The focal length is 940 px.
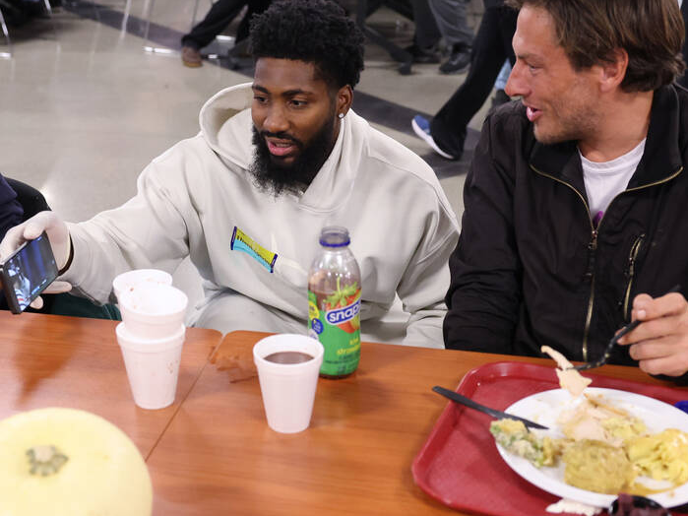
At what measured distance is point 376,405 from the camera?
143cm

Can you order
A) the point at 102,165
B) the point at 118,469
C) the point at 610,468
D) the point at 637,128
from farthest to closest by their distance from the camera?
the point at 102,165, the point at 637,128, the point at 610,468, the point at 118,469

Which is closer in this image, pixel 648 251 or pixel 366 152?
pixel 648 251

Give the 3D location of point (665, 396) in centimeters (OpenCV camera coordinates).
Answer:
(48, 21, 146)

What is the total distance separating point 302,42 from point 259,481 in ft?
3.23

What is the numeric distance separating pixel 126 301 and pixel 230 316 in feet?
2.26

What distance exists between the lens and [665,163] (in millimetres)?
1656

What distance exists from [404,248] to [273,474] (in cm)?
84

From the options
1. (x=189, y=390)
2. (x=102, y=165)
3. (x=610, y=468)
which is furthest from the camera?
(x=102, y=165)

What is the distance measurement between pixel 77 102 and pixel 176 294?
4478mm

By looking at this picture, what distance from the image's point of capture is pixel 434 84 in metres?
5.96

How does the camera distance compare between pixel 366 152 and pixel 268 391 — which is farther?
pixel 366 152

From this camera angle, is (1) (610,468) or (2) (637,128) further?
(2) (637,128)

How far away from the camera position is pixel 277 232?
6.59 feet

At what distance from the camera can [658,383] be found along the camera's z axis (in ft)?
4.95

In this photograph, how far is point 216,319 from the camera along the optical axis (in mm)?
2066

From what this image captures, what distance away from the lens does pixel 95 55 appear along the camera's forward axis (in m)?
6.58

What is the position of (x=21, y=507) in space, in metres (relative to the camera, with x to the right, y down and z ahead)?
(-0.32, 0.25, 0.93)

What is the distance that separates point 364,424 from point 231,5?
211 inches

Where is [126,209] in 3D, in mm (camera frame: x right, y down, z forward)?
(-462, -103, 1980)

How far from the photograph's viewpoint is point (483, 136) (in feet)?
6.08

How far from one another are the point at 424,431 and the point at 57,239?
760 mm

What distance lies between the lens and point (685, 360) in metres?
1.39
